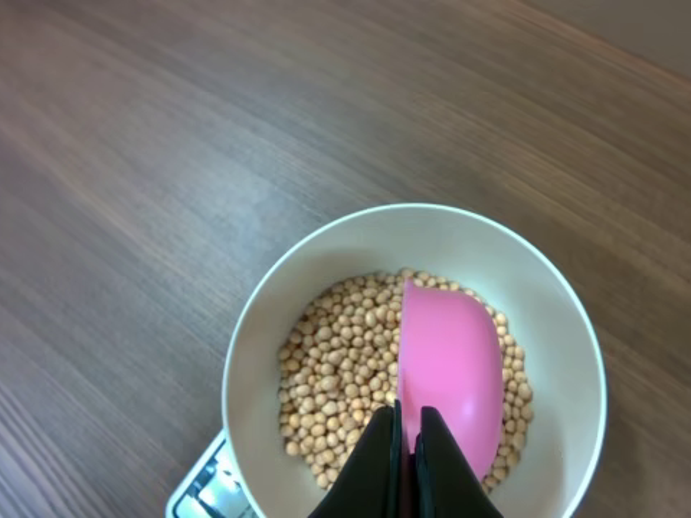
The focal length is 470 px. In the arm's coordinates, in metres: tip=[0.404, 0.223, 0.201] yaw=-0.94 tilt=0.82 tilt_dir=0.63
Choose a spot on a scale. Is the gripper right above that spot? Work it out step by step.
Scale: at (209, 497)
Spot straight below the gripper: (409, 444)
Gap right in the image ≈ -0.115 m
Gap up in the image ≈ -0.030 m
Image right, in the arm's axes = (cos(yaw), sin(yaw)) = (cos(-0.94), sin(-0.94)) = (0.590, -0.808)
Image up, in the arm's axes = (-sin(yaw), cos(yaw)) = (0.808, 0.590)
Move = gap right · image right + gap up · image up = -0.115 · (0.590, -0.808) + (-0.030) · (0.808, 0.590) = (-0.092, 0.075) m
New position = tip + move = (0.404, 0.223) + (-0.092, 0.075) = (0.312, 0.298) m
Distance to move = √((-0.092)² + 0.075²) = 0.119 m
Lined up (within 0.02 m)? 0.119 ≥ 0.02, so no
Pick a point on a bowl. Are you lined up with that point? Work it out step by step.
Bowl: at (439, 239)
Spot straight below the gripper: (409, 444)
Gap right in the image ≈ 0.016 m
Gap up in the image ≈ 0.101 m
Image right, in the arm's axes = (cos(yaw), sin(yaw)) = (cos(-0.94), sin(-0.94)) = (0.590, -0.808)
Image up, in the arm's axes = (-sin(yaw), cos(yaw)) = (0.808, 0.590)
Move = gap right · image right + gap up · image up = 0.016 · (0.590, -0.808) + 0.101 · (0.808, 0.590) = (0.091, 0.047) m
New position = tip + move = (0.404, 0.223) + (0.091, 0.047) = (0.495, 0.270) m
Distance to move = √(0.091² + 0.047²) = 0.102 m
Lined up (within 0.02 m)? 0.102 ≥ 0.02, so no
